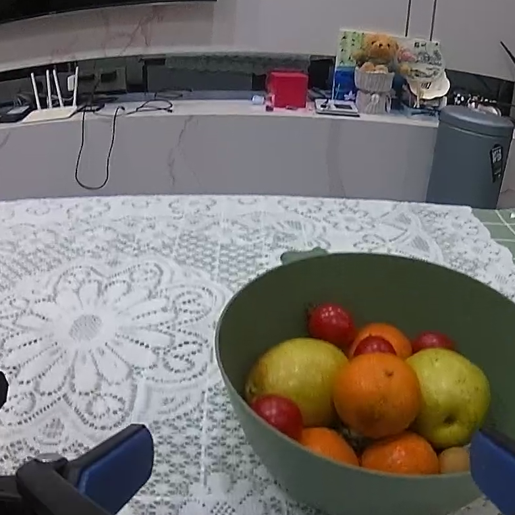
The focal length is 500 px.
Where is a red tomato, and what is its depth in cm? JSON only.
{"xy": [329, 323], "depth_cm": 33.3}
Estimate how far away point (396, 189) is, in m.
1.72
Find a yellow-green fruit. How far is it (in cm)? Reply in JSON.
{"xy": [454, 388], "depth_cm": 27.4}
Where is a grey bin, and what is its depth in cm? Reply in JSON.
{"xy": [472, 144], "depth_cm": 141.3}
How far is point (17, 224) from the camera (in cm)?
54.5
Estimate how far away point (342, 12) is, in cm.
158.2
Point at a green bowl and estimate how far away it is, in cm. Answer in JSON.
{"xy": [417, 296], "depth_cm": 35.0}
